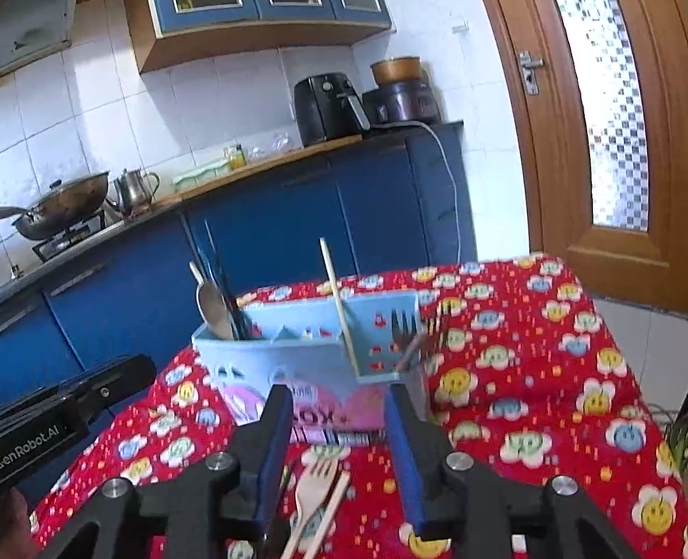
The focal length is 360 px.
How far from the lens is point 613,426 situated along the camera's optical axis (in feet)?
0.67

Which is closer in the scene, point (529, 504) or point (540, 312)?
point (529, 504)

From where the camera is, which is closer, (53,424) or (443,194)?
(53,424)

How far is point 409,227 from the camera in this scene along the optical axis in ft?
4.35

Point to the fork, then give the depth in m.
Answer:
[315,488], 0.234 m

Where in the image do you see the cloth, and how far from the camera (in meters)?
(540, 424), 0.247 meters

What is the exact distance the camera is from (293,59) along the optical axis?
1421mm

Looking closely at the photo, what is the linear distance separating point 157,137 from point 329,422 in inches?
49.39

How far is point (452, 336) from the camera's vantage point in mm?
378

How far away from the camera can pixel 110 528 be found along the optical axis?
4.7 centimetres

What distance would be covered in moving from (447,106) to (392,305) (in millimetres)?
1488

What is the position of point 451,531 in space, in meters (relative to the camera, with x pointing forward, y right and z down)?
(0.061, 0.024, 0.054)

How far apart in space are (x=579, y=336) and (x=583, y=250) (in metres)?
1.22

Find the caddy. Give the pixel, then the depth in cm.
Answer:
(301, 360), 25.3 cm

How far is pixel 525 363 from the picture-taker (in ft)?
0.99

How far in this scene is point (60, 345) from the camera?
1.971ft

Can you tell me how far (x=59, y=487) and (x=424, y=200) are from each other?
1.38 meters

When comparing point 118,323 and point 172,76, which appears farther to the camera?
point 172,76

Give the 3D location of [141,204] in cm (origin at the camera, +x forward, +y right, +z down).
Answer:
(103.4, -66.6, -26.0)

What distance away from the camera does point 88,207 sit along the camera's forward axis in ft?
2.54
